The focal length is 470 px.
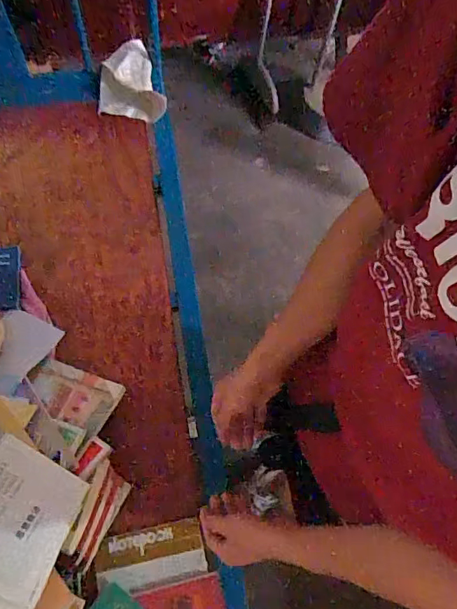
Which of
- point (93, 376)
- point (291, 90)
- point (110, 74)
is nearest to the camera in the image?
point (291, 90)

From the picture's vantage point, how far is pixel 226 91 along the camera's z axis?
2.340 feet

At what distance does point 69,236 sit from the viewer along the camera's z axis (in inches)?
42.01

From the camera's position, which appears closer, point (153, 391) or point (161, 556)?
point (161, 556)

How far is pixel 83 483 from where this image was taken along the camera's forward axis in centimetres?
73.2

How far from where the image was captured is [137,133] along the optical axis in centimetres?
114.4

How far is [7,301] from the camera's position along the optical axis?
0.920 m

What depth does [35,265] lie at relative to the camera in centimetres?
97.9

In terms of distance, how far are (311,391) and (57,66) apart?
3.154 ft

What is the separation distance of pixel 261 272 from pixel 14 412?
52.5 centimetres

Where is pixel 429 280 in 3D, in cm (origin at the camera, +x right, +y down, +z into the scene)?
(12.2, -1.3, 29.8)

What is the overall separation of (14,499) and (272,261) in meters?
0.608

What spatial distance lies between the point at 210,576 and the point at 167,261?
2.023 ft

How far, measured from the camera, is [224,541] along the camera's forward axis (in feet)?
1.868

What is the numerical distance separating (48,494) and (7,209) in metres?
0.662

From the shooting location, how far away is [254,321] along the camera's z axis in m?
0.964

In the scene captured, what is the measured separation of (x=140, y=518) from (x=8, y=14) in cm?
99.6

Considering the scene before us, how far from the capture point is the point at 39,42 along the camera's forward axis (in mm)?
999

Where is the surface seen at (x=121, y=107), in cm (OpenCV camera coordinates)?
(-25.7, -46.5, 112.6)

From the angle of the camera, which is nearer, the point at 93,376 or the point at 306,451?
the point at 306,451

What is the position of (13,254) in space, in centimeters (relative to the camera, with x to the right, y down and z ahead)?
(-45.7, -10.5, 96.8)

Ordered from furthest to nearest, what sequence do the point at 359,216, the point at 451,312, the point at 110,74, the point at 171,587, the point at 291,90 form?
1. the point at 110,74
2. the point at 171,587
3. the point at 291,90
4. the point at 359,216
5. the point at 451,312

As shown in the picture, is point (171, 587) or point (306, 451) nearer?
point (306, 451)
